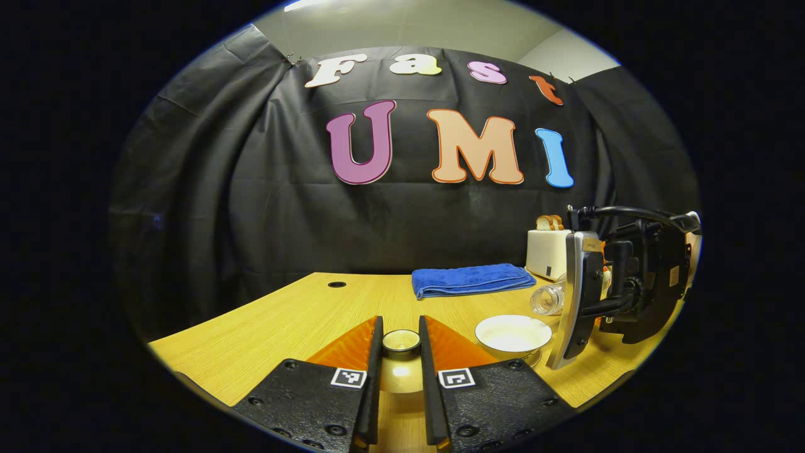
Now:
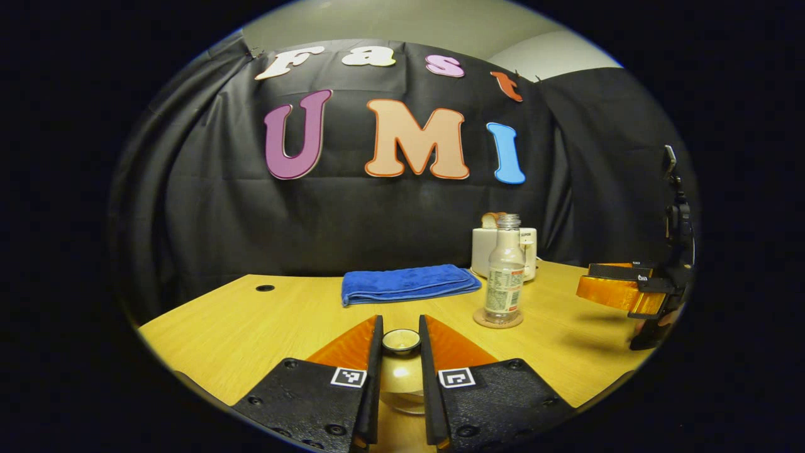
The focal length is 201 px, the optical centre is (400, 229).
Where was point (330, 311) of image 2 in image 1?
[406, 303]
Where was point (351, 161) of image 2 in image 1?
[417, 168]
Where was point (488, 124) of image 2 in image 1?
[536, 130]
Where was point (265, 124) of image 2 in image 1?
[327, 132]
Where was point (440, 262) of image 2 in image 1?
[498, 261]
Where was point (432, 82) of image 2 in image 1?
[479, 90]
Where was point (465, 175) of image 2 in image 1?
[520, 180]
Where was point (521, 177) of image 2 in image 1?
[569, 181]
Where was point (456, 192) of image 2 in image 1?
[512, 196]
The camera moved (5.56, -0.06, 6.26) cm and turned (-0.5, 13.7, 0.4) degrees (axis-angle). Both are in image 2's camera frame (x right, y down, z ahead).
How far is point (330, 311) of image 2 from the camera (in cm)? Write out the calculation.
In image 1: (406, 303)
Lens distortion: too large to triangulate
Depth: about 35.9 cm
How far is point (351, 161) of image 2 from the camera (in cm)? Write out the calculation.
In image 1: (417, 168)
Lens distortion: too large to triangulate
Depth: about 58.1 cm
